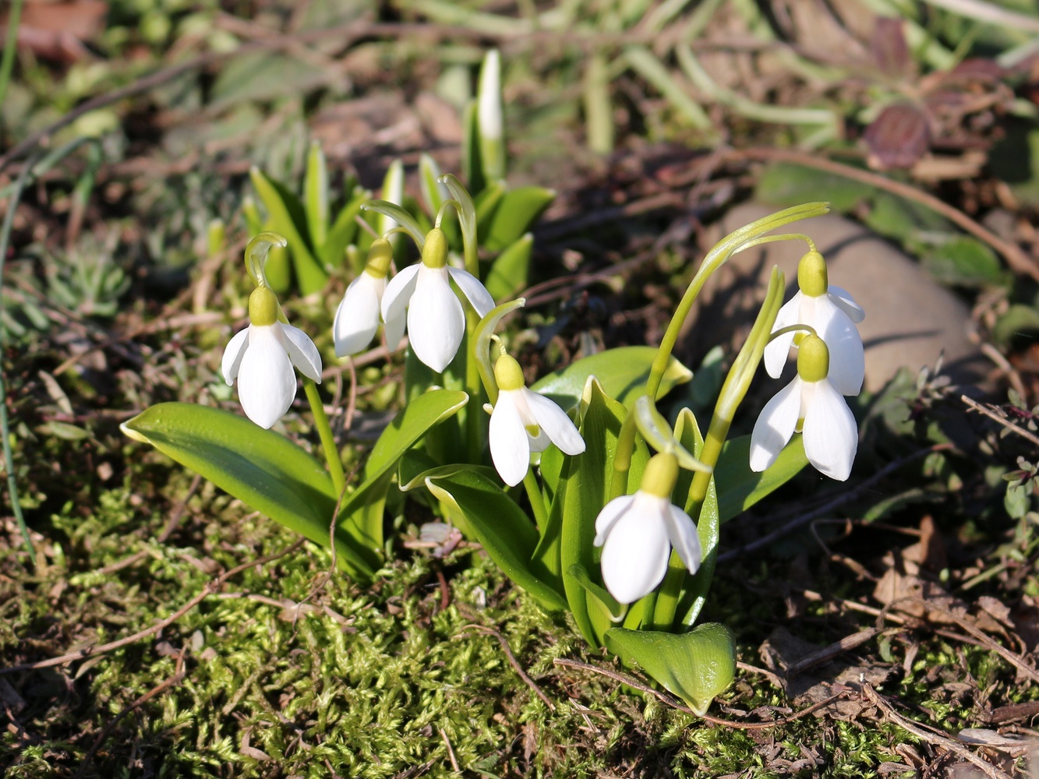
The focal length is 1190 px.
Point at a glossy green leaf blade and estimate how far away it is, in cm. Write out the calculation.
Pixel: (246, 466)
Edge pixels: (146, 410), (371, 572)
Size in the image = sqrt((371 - 146)**2 + (572 - 410)**2) = 277 px
True size ~ 5.3 cm
Distance = focal length * true size / size in the image = 1190 * 5.3 / 277 = 22.8 cm
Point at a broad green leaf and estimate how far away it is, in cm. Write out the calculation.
Pixel: (586, 503)
Edge pixels: (584, 636), (599, 382)
Size in the image = sqrt((599 - 584)**2 + (636 - 382)**2) = 254 px
True size ~ 4.5 cm
Distance = focal length * true size / size in the image = 1190 * 4.5 / 254 = 21.1 cm
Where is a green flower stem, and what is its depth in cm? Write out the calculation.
Pixel: (711, 267)
Edge pixels: (646, 394), (807, 202)
Size in the image = sqrt((807 - 646)**2 + (394 - 202)**2) = 251 px
True size ~ 4.0 cm
Distance = focal length * true size / size in the image = 1190 * 4.0 / 251 = 19.0 cm
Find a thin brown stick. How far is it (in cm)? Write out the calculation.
Pixel: (688, 710)
Edge pixels: (553, 664), (846, 697)
Size in the image = sqrt((846 - 553)**2 + (697 - 664)**2) = 295 px
True size ~ 5.4 cm
Distance = focal length * true size / size in the image = 1190 * 5.4 / 295 = 21.8 cm
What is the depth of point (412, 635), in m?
0.24
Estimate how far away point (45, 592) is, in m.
0.26
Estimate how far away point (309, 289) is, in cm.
32.0
